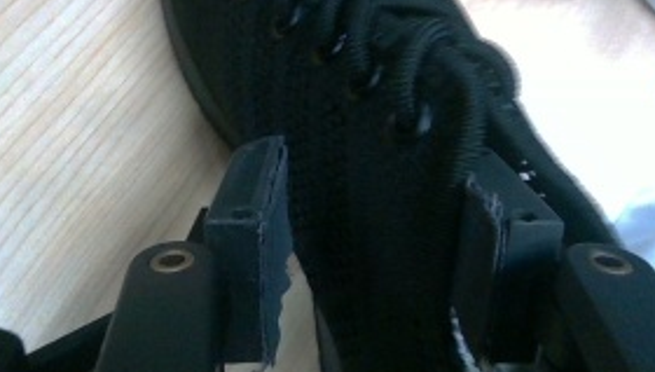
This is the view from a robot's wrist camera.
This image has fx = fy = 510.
The distance between the lens and the surface at (146, 38) is 20.0 cm.
A straight line from the surface at (433, 76) to the surface at (146, 38) would be 14.6 cm long.
In this image, the depth of the surface at (653, 319) is roughly 6.3 cm.
From where the picture was taken, the surface at (36, 202) is about 18.0 cm away.
distance from the surface at (476, 352) to the surface at (176, 232) is roughly 12.9 cm
From the viewpoint of this photo, the surface at (433, 76) is 9.4 cm away.
Taking depth into account, the surface at (36, 113) and the surface at (36, 202) are 3.4 cm apart.
